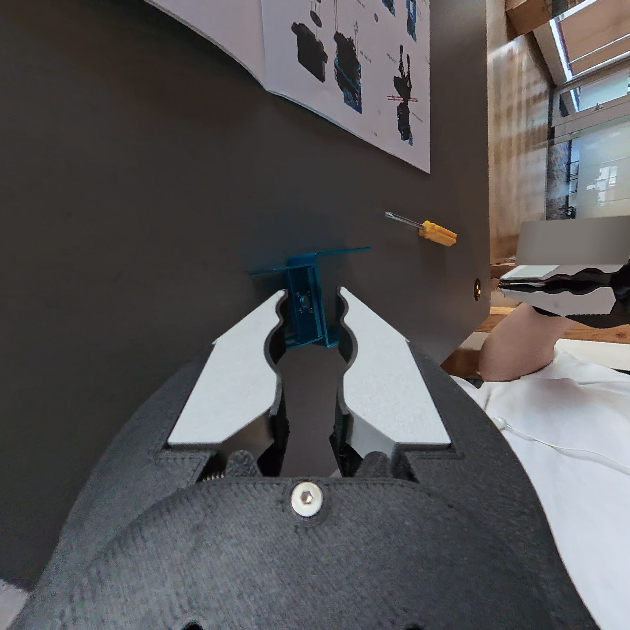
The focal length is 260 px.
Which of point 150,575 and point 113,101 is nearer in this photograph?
point 150,575

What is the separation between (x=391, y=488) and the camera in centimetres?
5.2

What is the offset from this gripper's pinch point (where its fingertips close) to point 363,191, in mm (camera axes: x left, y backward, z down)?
(-39, -58, -84)

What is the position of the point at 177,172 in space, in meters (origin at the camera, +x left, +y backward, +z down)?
(0.061, -0.118, -0.064)

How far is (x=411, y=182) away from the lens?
26.2cm

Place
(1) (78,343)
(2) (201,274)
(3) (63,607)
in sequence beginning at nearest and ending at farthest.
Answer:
(3) (63,607)
(1) (78,343)
(2) (201,274)

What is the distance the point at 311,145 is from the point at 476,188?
0.34 m

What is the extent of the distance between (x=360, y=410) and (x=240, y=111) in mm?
155

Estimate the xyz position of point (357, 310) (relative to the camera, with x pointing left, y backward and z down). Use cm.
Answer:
(-1.8, -11.2, -0.2)

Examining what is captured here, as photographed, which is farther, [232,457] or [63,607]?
[232,457]

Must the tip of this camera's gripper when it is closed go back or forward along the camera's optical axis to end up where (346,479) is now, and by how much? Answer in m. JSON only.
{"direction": "back", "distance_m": 0.100}

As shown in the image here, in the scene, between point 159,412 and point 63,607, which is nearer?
point 63,607

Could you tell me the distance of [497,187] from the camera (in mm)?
4173

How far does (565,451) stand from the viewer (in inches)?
10.66

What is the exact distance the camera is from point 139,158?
10.8cm

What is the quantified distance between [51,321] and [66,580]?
0.08 meters

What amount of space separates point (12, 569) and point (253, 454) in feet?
0.33

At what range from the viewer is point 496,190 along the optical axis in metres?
4.15

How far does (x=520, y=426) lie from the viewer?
1.025ft

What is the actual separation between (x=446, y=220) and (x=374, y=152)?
15.9 centimetres

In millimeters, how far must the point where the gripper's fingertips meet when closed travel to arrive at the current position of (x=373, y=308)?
92

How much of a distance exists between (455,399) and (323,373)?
0.12m

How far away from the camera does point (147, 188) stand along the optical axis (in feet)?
0.36

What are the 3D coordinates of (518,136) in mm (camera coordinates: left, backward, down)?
(-3627, -4709, -3177)

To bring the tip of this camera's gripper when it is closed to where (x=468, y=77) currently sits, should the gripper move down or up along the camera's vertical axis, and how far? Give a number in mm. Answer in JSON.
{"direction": "up", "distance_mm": 302}

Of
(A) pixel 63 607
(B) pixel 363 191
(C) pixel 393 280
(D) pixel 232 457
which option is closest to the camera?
(A) pixel 63 607

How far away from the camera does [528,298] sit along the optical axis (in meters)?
0.22
